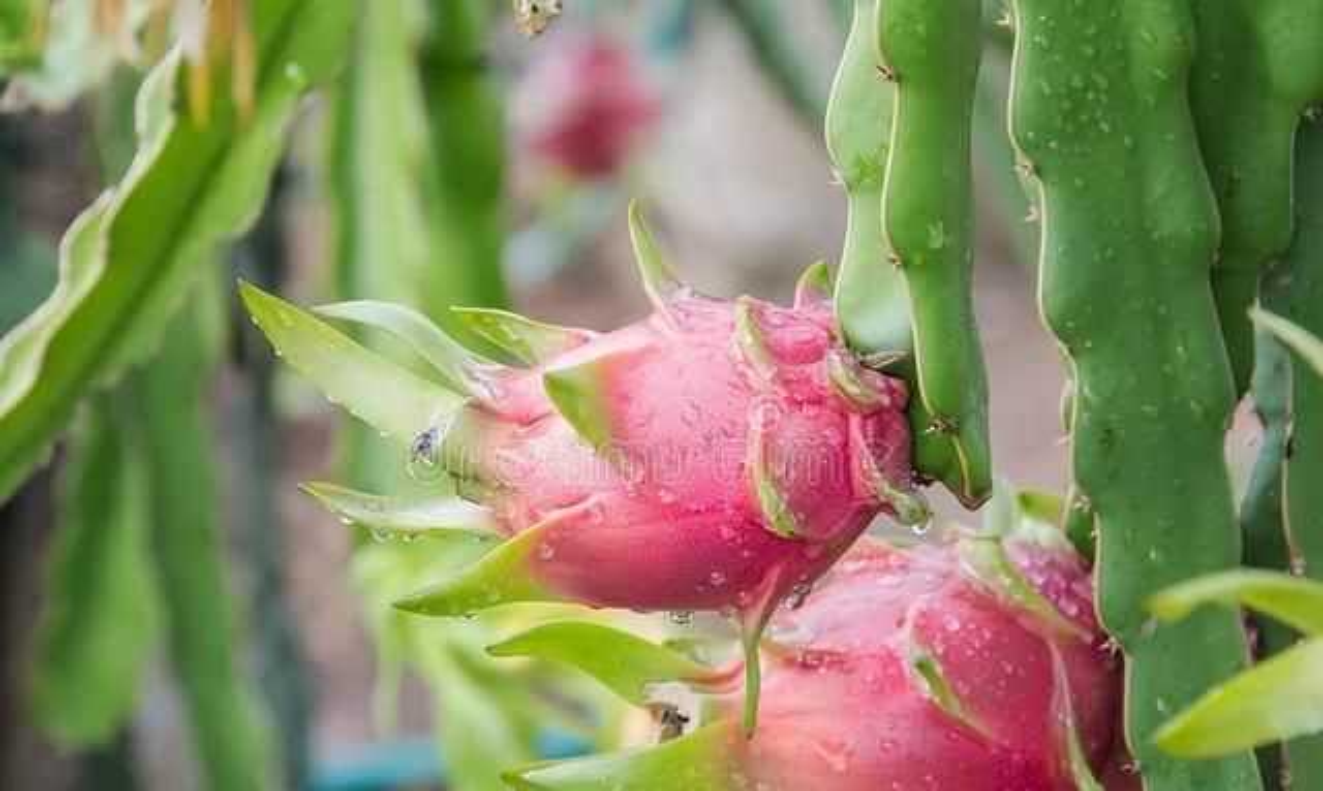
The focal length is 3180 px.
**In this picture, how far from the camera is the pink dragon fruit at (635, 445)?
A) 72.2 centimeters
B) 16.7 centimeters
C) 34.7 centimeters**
A)

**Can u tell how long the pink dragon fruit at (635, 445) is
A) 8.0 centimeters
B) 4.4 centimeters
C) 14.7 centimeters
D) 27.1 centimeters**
C)

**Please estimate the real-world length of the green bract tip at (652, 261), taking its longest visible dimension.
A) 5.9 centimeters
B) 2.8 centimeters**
B)

